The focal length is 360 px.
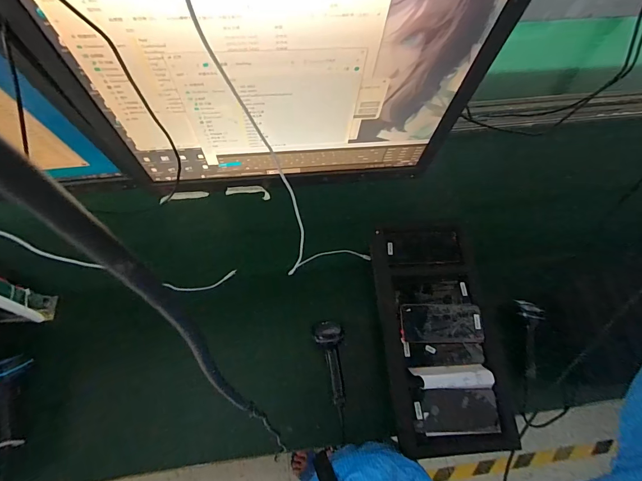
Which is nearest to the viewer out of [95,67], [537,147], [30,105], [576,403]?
[95,67]

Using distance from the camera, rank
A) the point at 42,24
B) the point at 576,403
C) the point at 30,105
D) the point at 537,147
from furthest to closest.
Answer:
the point at 537,147, the point at 576,403, the point at 30,105, the point at 42,24

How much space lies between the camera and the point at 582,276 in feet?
2.367

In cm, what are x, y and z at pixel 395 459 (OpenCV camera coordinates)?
(12.2, 35.7, 57.8)

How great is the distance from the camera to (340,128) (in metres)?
0.391

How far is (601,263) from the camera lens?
0.688 metres

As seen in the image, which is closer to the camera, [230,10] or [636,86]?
[230,10]

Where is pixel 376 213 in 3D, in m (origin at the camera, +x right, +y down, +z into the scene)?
(0.139, -0.068, 0.892)

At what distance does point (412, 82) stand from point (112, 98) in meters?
0.275

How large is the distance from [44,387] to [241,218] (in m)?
0.557

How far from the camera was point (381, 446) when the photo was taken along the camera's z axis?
646mm

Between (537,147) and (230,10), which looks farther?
(537,147)

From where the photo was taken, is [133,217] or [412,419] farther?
[133,217]

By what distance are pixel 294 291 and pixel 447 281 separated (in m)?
0.374

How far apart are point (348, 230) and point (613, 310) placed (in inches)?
22.31

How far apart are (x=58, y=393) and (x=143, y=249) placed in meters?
0.369

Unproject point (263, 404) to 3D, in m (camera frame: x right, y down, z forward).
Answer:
(-0.138, 0.394, 0.852)

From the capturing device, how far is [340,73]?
0.318m

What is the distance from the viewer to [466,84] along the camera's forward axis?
1.136ft

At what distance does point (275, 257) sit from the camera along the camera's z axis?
0.914 m

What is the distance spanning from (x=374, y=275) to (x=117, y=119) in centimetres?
65.1

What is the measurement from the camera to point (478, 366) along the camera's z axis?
696mm

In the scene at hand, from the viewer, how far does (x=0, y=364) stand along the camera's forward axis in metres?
0.711
